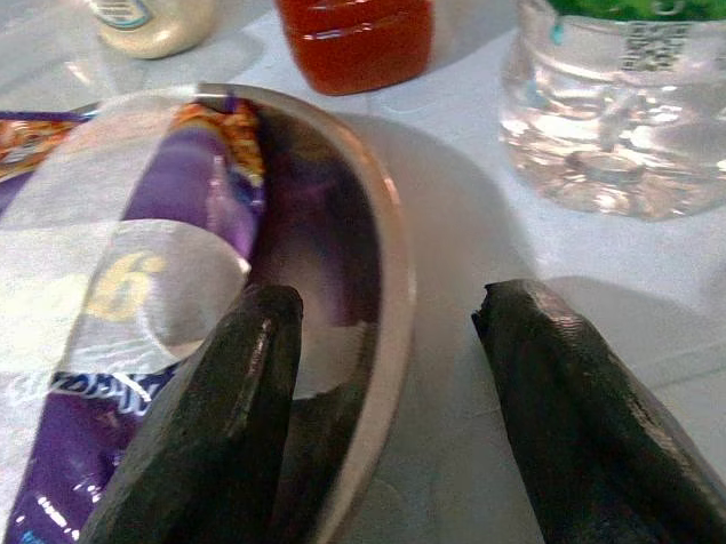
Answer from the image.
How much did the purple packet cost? Can't tell from the photo
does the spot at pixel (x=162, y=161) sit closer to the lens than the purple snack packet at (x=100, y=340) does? No
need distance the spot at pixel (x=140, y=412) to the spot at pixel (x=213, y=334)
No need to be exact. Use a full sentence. The direct distance between the spot at pixel (x=140, y=412) and the spot at pixel (x=213, y=334) works out to 2 centimeters.
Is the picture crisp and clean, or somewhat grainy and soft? Somewhat grainy and soft
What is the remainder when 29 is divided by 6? 5
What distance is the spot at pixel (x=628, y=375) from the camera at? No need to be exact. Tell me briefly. The depth of the spot at pixel (x=628, y=375) is 6 centimeters.
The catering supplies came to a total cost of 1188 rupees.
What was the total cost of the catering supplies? 1188 rupees
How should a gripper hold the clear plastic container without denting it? Gently, with light, even pressure
